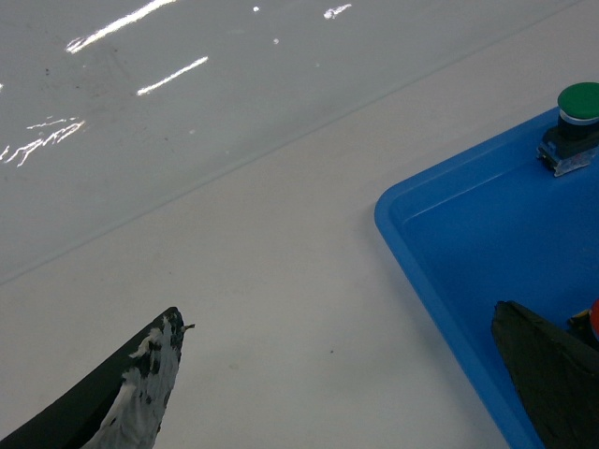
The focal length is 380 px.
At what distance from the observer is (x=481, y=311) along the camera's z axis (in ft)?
0.982

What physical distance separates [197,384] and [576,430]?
1.059 feet

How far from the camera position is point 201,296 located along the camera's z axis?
1.295ft

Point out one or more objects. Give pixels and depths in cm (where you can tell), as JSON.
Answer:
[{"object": "green button", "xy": [579, 102], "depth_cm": 28.8}, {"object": "red button", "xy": [594, 319]}]

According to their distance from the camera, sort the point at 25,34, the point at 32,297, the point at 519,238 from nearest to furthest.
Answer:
the point at 519,238 < the point at 25,34 < the point at 32,297

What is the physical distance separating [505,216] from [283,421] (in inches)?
10.23

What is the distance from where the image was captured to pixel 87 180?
472mm

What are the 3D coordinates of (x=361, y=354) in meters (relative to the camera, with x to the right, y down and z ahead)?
(0.044, 0.100, 0.312)

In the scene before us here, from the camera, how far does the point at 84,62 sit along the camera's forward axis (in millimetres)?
408

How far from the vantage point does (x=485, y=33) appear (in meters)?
0.483

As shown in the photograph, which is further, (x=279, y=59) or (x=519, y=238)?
(x=279, y=59)

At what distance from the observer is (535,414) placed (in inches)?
3.52

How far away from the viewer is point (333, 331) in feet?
1.081

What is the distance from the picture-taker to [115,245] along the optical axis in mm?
479

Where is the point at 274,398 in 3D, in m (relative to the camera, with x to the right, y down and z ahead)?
(-0.028, 0.139, 0.315)

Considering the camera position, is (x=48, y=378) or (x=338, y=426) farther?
(x=48, y=378)

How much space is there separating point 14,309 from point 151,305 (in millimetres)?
207

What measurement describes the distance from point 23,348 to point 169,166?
10.64 inches
